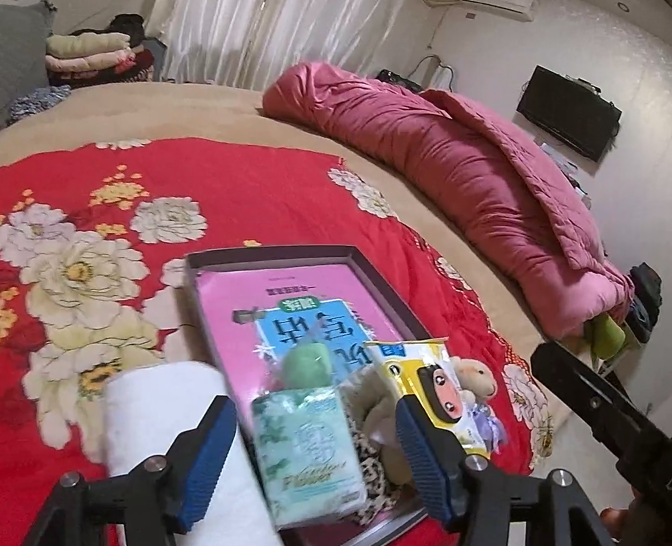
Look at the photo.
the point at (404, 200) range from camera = 76.7cm.
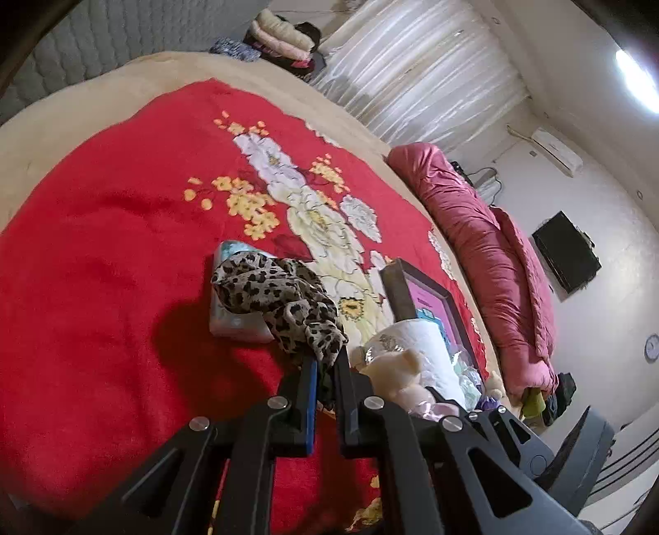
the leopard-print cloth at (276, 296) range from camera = 12.0cm.
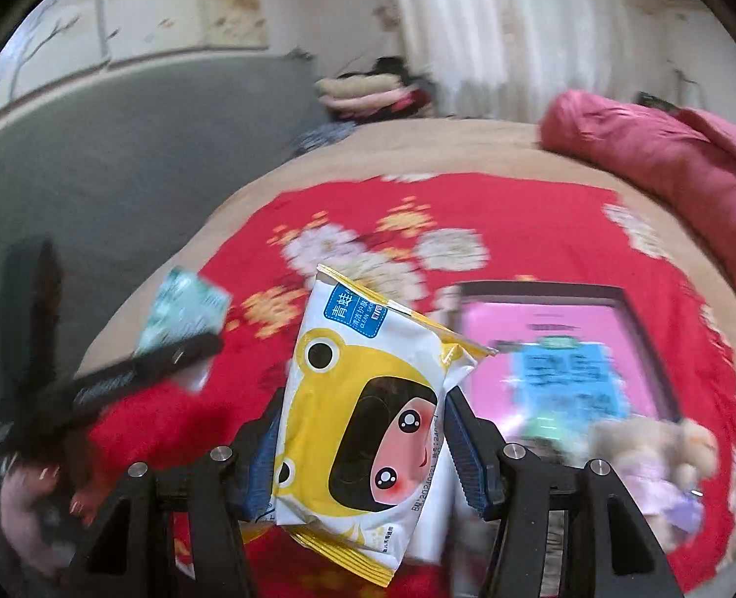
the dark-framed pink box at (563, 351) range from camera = 26.3cm.
